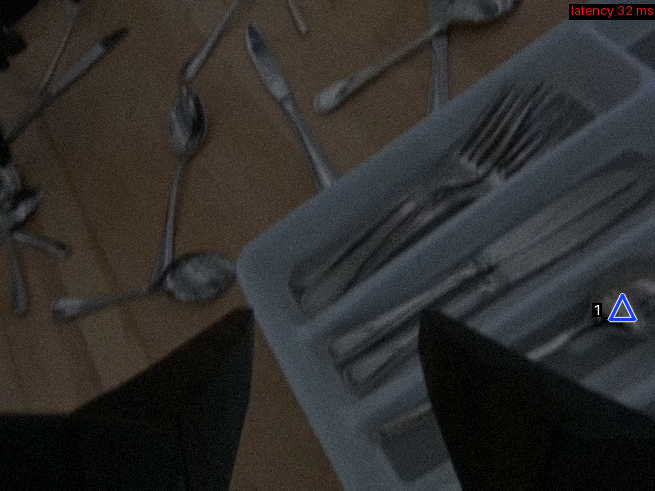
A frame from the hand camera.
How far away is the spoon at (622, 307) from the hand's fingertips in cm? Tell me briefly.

Approximately 20.3 centimetres.

